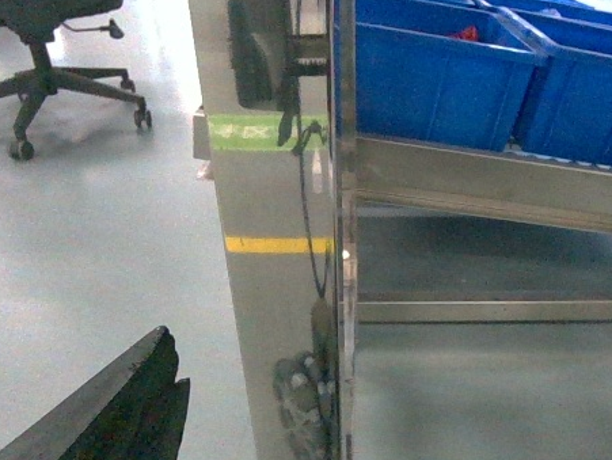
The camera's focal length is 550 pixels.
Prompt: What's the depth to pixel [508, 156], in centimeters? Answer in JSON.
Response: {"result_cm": 82.2}

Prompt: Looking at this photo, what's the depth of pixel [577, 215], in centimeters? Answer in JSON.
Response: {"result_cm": 85.5}

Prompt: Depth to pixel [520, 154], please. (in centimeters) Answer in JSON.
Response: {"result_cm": 85.1}

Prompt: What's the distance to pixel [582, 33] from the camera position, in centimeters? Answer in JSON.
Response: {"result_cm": 106.0}

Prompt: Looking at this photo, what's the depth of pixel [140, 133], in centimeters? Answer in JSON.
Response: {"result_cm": 184.5}

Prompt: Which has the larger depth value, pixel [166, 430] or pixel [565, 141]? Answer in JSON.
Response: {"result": "pixel [565, 141]"}

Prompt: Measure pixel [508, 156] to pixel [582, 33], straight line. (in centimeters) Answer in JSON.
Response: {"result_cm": 45.1}

